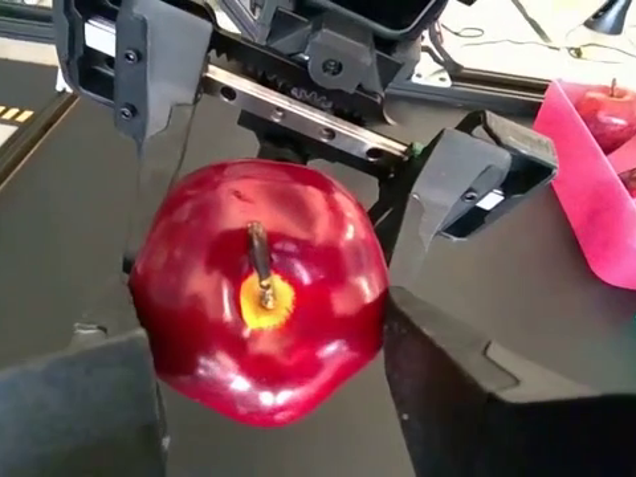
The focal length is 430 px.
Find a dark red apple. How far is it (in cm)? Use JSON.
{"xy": [260, 280], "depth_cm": 9.0}
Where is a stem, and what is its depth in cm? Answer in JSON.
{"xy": [260, 253], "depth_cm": 9.0}
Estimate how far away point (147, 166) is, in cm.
15.0
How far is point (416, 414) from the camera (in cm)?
8.7
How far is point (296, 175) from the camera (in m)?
0.106
